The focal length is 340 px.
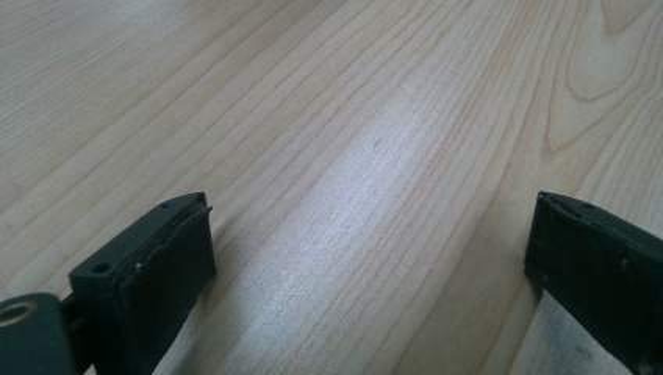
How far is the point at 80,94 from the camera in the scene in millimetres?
129

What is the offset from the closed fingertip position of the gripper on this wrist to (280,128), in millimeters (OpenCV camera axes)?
(-28, -28, 7)

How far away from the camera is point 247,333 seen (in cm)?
9.2

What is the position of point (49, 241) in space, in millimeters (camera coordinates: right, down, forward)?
(-87, 16, 104)

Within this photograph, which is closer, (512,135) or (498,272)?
(498,272)

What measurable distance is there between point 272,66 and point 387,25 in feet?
0.17

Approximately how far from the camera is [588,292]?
0.07 metres

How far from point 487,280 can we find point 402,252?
2.5 centimetres

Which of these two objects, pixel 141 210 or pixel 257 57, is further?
pixel 257 57

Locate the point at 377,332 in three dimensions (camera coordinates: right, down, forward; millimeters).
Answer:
(12, 39, 92)

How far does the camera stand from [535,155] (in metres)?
0.12

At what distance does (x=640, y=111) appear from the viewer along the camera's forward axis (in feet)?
0.40

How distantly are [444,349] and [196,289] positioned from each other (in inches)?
2.57

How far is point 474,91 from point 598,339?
0.09 meters

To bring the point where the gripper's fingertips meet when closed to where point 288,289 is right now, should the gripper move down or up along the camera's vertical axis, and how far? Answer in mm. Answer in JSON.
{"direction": "down", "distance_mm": 22}

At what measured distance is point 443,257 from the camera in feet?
0.33

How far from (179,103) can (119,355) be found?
0.09 m

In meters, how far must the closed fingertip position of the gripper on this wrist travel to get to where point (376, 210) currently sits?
0.008

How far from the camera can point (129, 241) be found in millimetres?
63

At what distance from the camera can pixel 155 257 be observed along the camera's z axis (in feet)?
0.21

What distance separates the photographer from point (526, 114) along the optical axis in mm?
122

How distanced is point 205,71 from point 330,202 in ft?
0.25

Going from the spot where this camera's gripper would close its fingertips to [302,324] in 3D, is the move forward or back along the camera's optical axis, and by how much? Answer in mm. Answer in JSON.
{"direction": "back", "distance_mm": 20}

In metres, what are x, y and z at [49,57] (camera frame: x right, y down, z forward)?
(-0.115, -0.053, 0.138)
